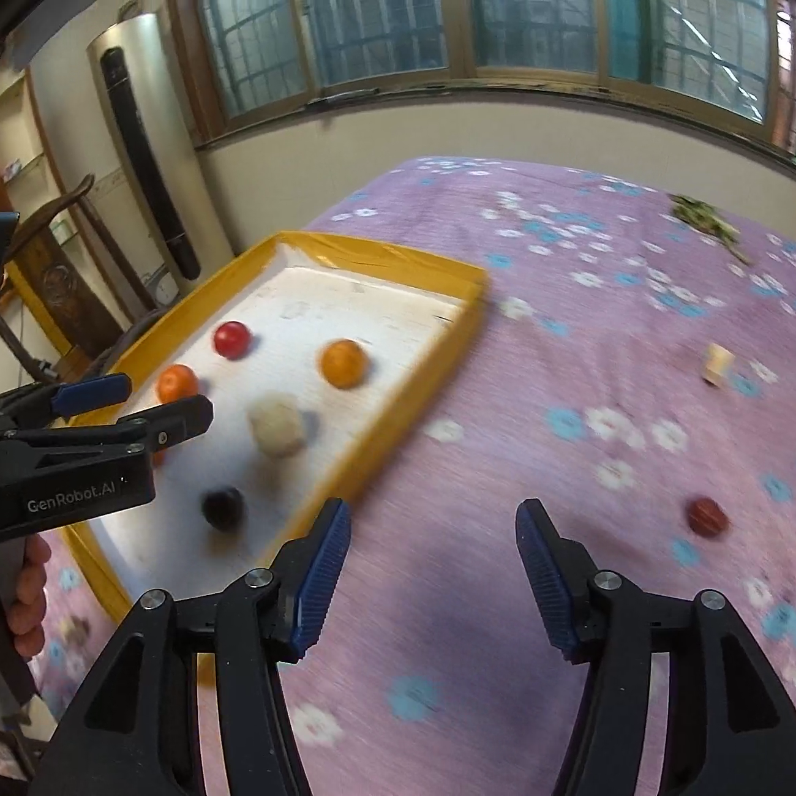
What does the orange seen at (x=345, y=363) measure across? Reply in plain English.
The estimated width of the orange seen at (x=345, y=363) is 1.3 inches.
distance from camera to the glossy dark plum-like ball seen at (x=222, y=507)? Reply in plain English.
The range from the camera to the glossy dark plum-like ball seen at (x=222, y=507) is 7.1 inches.
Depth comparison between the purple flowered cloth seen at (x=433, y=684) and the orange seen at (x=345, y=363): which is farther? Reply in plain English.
Ranking the purple flowered cloth seen at (x=433, y=684) and the orange seen at (x=345, y=363) by depth, the farther comes out as the orange.
